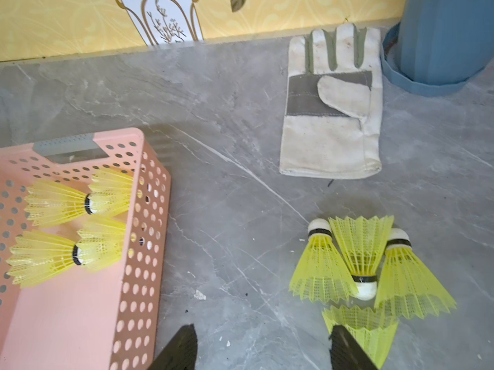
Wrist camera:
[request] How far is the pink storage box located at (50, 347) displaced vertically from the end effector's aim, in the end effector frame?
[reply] 7.2 inches down
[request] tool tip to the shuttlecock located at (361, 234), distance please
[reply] 6.6 inches
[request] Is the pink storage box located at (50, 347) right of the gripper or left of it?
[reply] left
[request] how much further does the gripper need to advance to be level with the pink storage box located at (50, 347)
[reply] 4.6 inches
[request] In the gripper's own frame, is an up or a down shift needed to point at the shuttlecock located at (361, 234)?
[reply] down
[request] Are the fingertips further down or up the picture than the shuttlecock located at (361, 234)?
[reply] down
